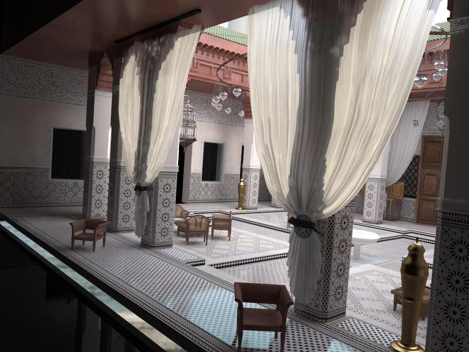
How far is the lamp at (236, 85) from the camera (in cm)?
357.2
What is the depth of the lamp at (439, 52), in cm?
357.9
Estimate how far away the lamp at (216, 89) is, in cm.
415.1
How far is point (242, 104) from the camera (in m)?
5.27
